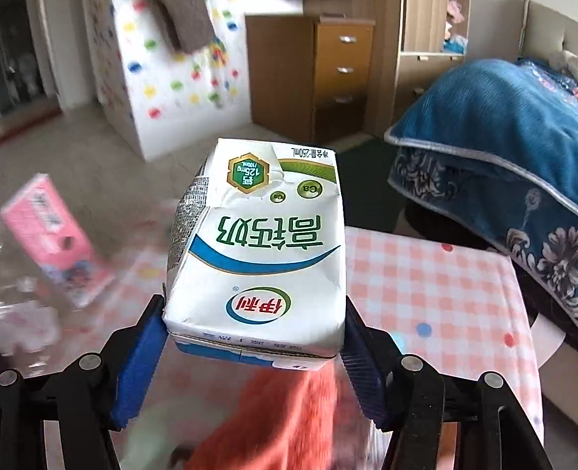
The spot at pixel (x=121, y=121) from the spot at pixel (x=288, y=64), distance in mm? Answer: ~856 millimeters
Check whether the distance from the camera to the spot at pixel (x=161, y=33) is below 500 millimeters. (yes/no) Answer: No.
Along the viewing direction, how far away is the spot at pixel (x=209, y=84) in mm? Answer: Around 1243 millimeters.
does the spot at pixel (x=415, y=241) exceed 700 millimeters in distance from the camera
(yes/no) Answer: No.
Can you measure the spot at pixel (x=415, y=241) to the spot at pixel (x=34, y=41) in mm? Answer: That's roughly 4272 millimeters.
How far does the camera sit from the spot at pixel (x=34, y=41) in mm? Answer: That's 2113 millimeters.
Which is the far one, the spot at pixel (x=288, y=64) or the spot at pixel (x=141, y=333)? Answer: The spot at pixel (x=288, y=64) is farther.
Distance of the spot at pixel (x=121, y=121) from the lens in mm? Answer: Looks like 1277 millimeters.
